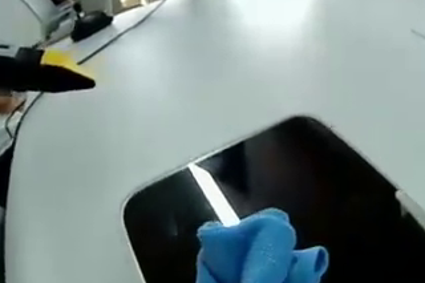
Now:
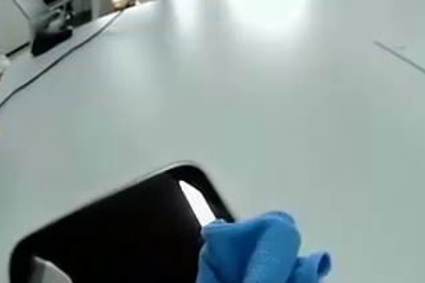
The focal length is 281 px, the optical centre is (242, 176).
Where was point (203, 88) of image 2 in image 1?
[283, 62]
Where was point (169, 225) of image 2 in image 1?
[302, 165]
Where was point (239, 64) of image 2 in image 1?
[306, 44]
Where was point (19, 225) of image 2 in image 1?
[116, 184]
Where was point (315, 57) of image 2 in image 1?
[367, 41]
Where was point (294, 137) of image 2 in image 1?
[375, 100]
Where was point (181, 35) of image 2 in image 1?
[237, 20]
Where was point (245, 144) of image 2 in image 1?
[339, 104]
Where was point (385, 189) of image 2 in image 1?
out of view
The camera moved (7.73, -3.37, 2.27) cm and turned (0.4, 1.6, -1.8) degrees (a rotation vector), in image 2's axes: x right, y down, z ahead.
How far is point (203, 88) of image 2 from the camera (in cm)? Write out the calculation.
Same point in image 1: (283, 62)
Lens distortion: too large to triangulate
Depth ≈ 25.9 cm
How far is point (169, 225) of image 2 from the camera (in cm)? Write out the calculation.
Same point in image 1: (302, 165)
Lens distortion: small
Corrected for the turn = (302, 165) rotated by (-0.4, -1.6, 1.8) degrees = (294, 169)
Shift in x = 294 - 169 = 125 px
Pixels from centre = 294 - 242 = 52 px
Depth = (focal length * move right - pixels from centre * move ahead) / shift = (281 * 7.73 - 52 * 2.27) / 125 = (2172.13 - 118.04) / 125 = 2054.09 / 125 = 16.4 cm
